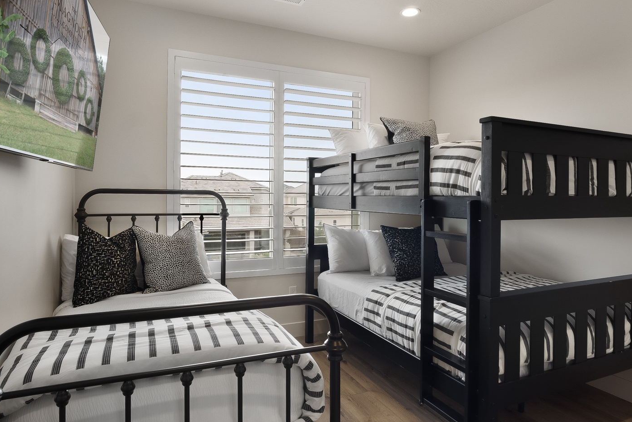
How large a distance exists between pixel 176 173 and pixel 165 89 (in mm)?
615

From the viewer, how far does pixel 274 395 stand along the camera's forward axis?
4.52 ft

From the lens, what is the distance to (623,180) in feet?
6.51

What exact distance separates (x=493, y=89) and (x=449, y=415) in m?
2.46

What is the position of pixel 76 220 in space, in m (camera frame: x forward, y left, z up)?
(2.67, 1.58, -0.06)

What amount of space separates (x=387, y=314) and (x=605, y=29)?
2184 millimetres

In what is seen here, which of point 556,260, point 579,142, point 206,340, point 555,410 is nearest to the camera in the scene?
point 206,340

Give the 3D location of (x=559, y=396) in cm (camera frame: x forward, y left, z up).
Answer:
(238, -142, -108)

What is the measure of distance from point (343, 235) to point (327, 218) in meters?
0.35

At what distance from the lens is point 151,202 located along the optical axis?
290cm

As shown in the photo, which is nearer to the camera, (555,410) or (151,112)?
(555,410)

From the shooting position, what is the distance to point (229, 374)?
1330 mm

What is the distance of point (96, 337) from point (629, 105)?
2941 millimetres

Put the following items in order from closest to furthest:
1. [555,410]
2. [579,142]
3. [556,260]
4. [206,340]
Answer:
1. [206,340]
2. [579,142]
3. [555,410]
4. [556,260]

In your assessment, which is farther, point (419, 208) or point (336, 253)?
point (336, 253)

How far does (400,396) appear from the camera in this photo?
236cm

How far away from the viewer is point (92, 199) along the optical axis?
273cm

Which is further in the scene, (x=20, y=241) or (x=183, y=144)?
(x=183, y=144)

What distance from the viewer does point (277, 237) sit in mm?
3283

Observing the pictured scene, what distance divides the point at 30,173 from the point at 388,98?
2.86m

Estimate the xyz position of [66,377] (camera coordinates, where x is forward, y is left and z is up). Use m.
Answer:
(1.16, 0.71, -0.47)

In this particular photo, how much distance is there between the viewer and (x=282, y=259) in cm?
330

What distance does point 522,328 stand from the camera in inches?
70.7
